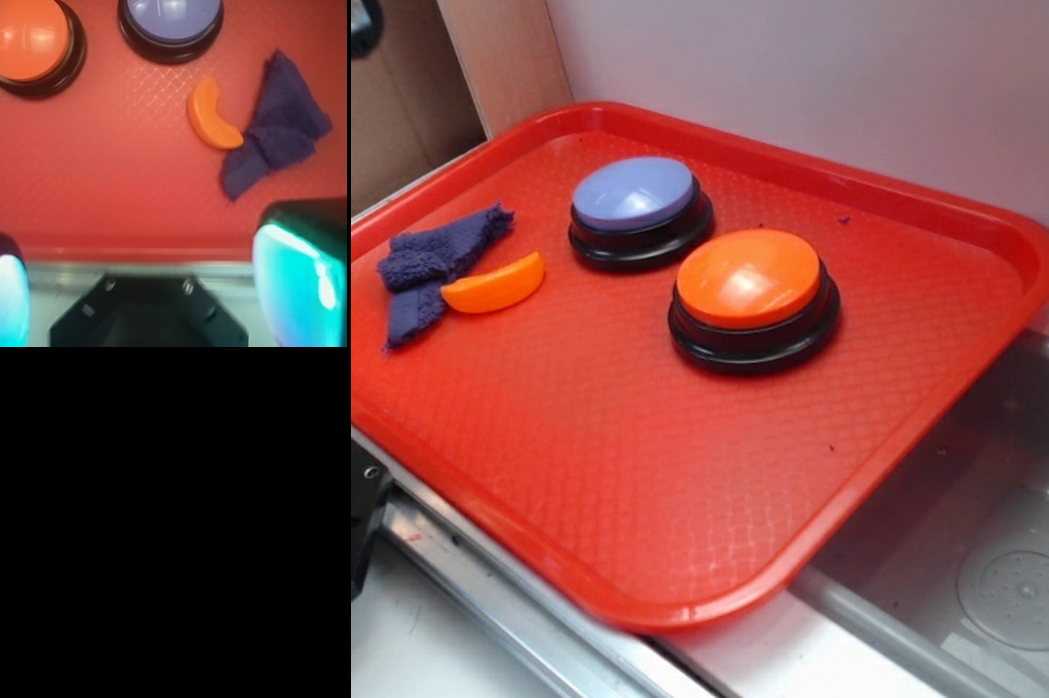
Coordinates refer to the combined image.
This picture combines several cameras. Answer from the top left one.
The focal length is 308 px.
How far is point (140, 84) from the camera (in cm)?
25.5
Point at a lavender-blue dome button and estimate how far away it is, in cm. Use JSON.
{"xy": [170, 1], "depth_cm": 22.4}
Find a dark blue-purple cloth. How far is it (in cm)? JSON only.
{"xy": [276, 128], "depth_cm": 23.2}
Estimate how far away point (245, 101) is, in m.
0.255
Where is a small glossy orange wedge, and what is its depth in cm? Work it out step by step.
Pixel: (212, 115)
Edges: (195, 86), (226, 150)
Apparent size = sqrt((226 - 195)^2 + (150 - 86)^2) = 71 px
Physical size ≈ 5.5 cm
Depth = focal length * physical size / apparent size = 308 * 5.5 / 71 = 23.9 cm
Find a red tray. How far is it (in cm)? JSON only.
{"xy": [113, 193], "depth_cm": 25.0}
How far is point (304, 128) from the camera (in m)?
0.236
